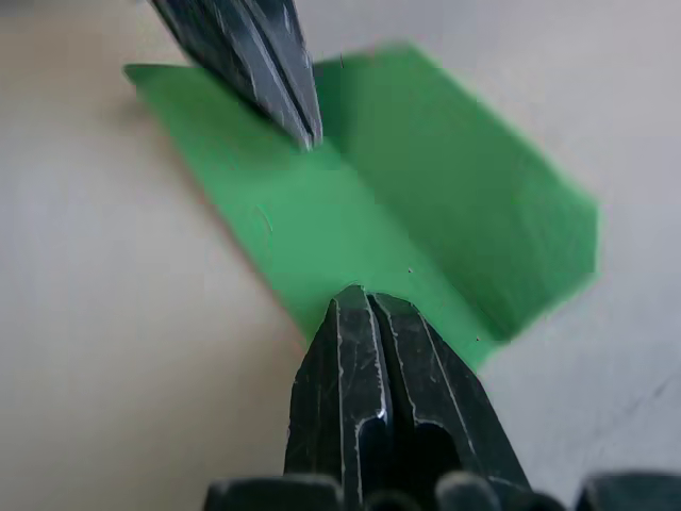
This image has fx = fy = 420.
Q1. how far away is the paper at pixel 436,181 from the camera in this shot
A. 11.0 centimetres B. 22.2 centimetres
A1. A

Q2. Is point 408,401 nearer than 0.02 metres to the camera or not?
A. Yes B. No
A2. B

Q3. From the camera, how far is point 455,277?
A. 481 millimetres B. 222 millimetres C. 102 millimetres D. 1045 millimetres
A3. C

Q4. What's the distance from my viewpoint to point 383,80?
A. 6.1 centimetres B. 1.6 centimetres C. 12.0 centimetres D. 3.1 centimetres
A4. C

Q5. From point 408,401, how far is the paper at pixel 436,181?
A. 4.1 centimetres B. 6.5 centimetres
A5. B

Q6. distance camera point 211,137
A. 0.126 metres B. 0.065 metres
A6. A

